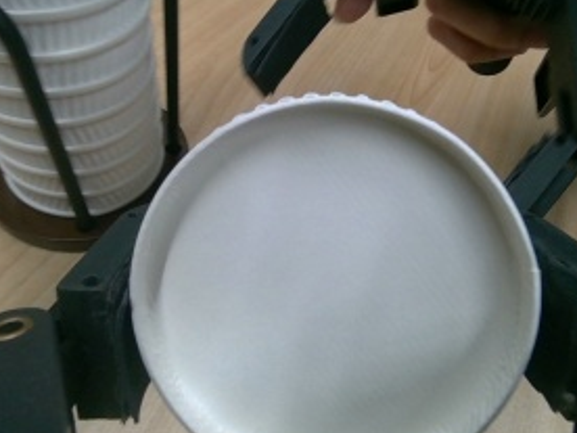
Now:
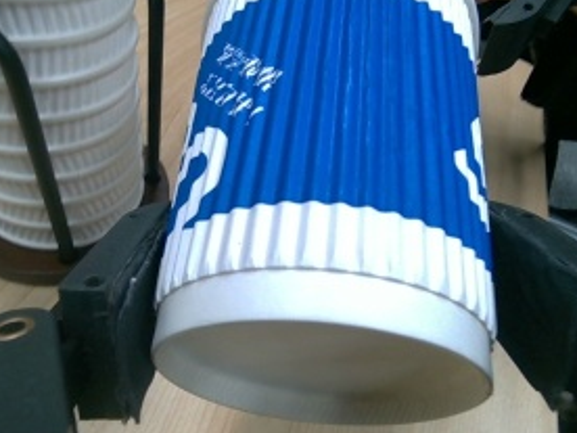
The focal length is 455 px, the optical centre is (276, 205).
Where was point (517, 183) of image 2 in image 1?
hidden
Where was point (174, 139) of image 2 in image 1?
[201, 106]
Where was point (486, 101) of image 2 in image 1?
hidden
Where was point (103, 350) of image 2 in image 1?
on the gripper
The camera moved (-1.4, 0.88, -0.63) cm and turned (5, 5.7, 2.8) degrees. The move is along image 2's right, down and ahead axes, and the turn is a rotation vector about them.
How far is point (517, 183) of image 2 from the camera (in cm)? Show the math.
Same point in image 1: hidden, so can't triangulate
Depth by eye ~ 33.6 cm
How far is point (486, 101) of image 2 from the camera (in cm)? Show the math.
Same point in image 1: hidden, so can't triangulate
Depth by eye ~ 41.0 cm
